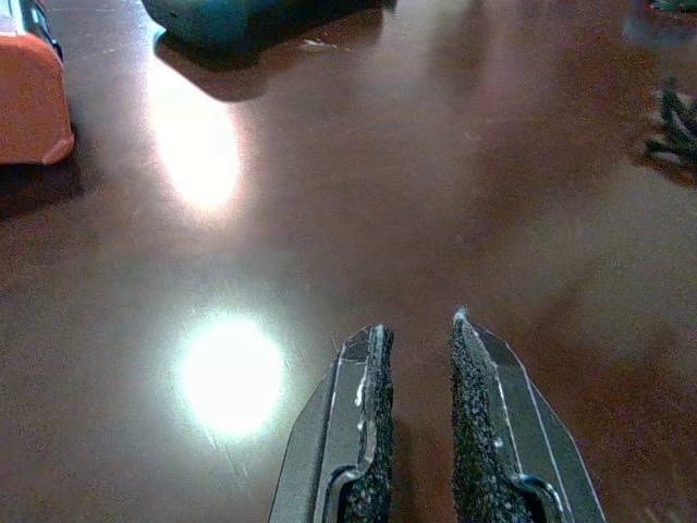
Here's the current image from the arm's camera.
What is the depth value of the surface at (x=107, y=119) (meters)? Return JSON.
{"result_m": 0.238}
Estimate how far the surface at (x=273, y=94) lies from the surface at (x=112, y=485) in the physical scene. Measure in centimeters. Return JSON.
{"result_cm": 21.6}
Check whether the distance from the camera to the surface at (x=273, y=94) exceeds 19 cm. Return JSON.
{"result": true}
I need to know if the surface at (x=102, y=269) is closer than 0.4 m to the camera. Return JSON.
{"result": true}
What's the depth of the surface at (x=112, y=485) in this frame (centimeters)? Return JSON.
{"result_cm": 11.5}
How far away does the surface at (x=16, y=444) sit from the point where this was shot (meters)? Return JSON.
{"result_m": 0.121}
